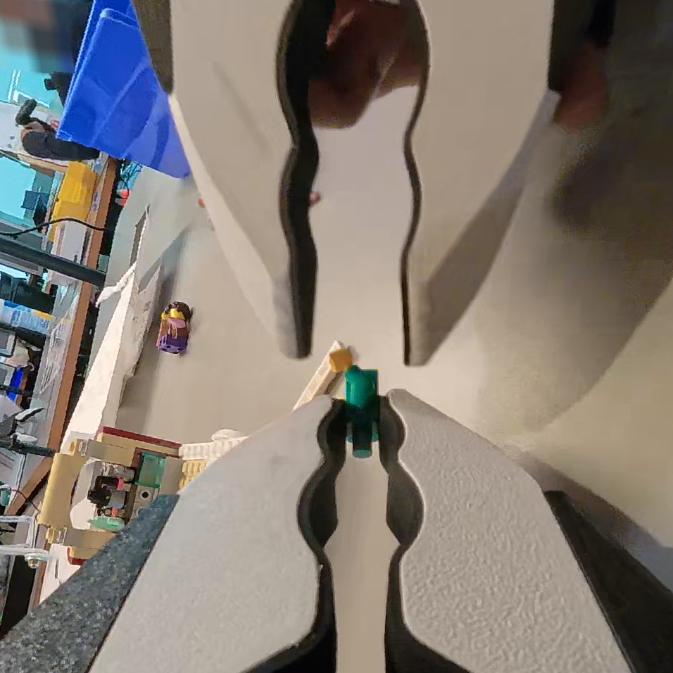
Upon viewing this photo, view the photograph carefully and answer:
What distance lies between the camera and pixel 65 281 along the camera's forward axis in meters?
2.271

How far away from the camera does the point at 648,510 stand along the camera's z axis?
0.342 feet

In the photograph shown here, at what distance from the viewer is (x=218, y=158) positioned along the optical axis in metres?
0.119

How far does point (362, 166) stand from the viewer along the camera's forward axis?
0.262 metres

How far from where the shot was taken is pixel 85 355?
2030mm

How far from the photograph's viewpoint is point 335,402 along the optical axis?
0.122 metres

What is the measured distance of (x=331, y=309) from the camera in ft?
0.801

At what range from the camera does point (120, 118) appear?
448 mm

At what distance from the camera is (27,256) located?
825 millimetres

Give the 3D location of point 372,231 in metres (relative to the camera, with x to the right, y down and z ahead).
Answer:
(0.015, -0.037, 0.236)
